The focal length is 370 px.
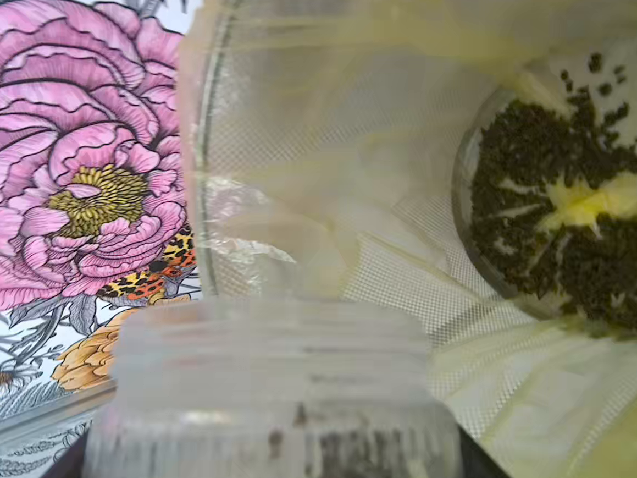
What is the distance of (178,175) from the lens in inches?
14.49

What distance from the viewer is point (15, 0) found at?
0.639 feet

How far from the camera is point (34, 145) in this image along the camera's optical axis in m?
0.26

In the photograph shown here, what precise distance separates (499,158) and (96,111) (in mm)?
342

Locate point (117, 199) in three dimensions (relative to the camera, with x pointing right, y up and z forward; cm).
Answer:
(-20.2, 3.6, 34.7)

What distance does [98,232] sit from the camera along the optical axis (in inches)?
14.42

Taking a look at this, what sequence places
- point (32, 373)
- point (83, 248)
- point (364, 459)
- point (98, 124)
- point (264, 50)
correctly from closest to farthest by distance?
point (364, 459) → point (264, 50) → point (98, 124) → point (83, 248) → point (32, 373)

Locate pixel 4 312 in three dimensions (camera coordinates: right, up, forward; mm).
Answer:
(-353, -77, 377)

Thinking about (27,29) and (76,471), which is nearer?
(76,471)

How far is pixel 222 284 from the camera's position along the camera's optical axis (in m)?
0.22

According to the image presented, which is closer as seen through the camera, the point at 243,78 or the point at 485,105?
the point at 243,78

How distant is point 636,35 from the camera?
273 millimetres

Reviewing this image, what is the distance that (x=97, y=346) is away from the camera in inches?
20.93

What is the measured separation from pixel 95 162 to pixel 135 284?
21.4 centimetres

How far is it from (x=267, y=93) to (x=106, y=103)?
16.1 cm

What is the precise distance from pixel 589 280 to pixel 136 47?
38.3 centimetres

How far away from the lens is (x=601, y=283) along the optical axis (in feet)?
1.02

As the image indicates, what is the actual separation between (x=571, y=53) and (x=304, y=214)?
0.751 ft

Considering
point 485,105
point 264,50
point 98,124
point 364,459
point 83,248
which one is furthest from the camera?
point 83,248

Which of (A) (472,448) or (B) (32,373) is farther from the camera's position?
(B) (32,373)

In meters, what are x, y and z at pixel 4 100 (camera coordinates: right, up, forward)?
(-0.218, 0.089, 0.228)

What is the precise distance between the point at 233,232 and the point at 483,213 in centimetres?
25.0

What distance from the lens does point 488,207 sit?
358mm
